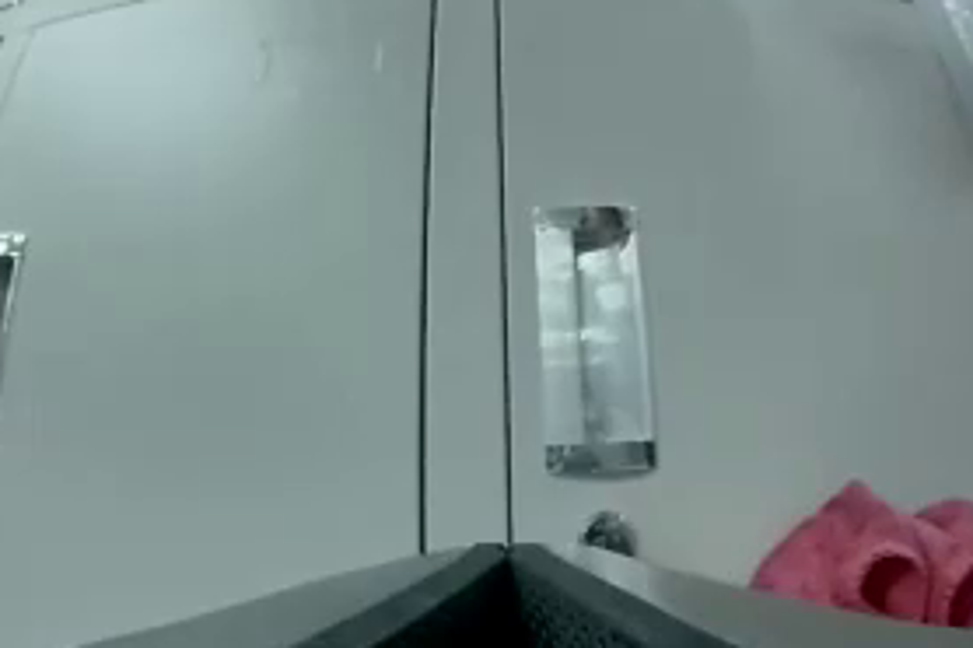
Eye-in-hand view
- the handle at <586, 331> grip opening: 1.7 inches
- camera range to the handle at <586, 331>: 7.9 inches
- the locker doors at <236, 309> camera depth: 8.0 inches
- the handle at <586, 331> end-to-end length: 4.1 inches
